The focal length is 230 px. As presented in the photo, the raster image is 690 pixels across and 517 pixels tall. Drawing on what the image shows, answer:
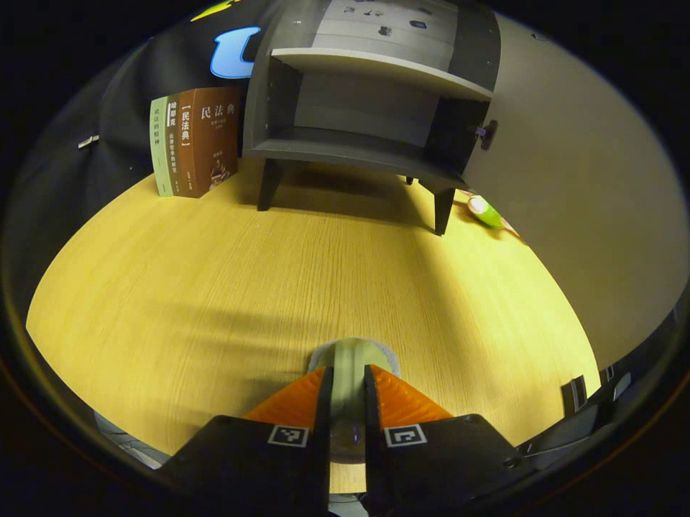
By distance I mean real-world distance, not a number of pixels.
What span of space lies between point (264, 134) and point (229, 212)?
15.8cm

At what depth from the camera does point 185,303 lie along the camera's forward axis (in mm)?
207

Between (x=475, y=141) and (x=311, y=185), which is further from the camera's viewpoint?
(x=311, y=185)

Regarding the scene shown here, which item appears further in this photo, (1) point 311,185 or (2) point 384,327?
(1) point 311,185

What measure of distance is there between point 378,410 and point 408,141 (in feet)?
1.998

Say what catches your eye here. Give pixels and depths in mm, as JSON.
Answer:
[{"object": "grey cabinet", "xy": [362, 143], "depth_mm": 381}, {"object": "wooden table", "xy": [212, 286], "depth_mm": 232}, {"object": "toy", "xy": [485, 212], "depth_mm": 437}]

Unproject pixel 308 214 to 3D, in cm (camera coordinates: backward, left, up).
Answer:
(-37.3, 6.1, 8.4)

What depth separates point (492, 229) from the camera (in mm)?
474

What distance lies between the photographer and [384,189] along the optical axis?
50.6 cm

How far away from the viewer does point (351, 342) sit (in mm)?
148

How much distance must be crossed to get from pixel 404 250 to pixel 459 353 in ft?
0.622

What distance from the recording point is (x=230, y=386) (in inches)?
6.07

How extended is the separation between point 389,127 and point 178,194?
0.513m

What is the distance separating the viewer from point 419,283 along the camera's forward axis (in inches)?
11.55

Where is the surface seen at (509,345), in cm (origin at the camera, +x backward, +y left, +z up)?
(-23.0, -22.1, -13.1)

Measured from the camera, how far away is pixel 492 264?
0.363 metres

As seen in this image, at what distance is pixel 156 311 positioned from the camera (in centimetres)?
18.8

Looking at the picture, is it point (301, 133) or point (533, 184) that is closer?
point (533, 184)
